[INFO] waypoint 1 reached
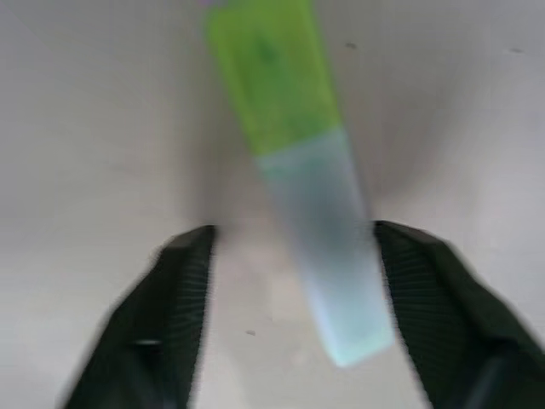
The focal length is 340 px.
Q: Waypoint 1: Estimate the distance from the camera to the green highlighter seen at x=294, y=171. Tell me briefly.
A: Approximately 95 mm.
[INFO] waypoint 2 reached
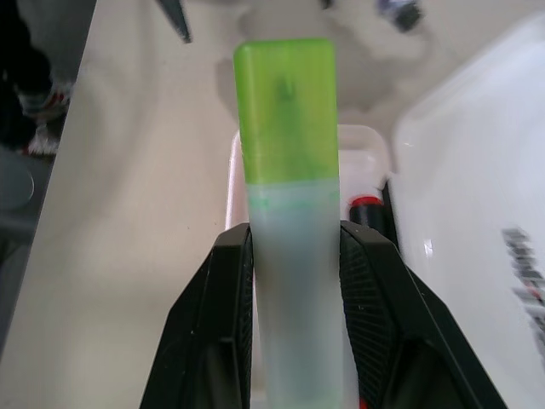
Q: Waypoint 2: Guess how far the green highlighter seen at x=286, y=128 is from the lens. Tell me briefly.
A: Around 85 mm.
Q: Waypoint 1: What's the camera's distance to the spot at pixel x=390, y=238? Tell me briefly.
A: About 89 mm from the camera.
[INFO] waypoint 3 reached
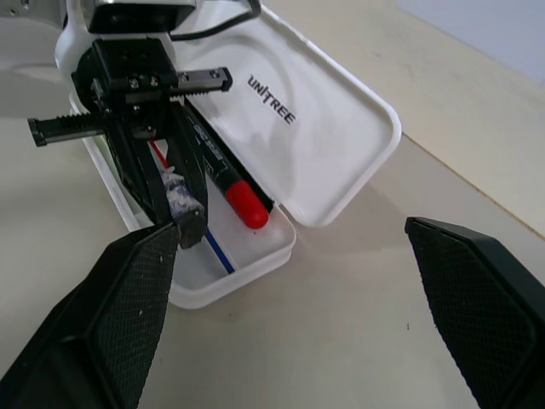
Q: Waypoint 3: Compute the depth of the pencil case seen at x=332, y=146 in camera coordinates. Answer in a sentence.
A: It's 200 mm away.
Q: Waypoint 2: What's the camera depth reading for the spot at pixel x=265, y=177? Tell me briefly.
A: 87 mm.
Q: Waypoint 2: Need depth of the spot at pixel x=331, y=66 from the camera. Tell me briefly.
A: 88 mm or so.
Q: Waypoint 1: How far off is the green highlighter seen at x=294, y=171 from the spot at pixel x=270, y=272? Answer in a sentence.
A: It comes to 36 mm.
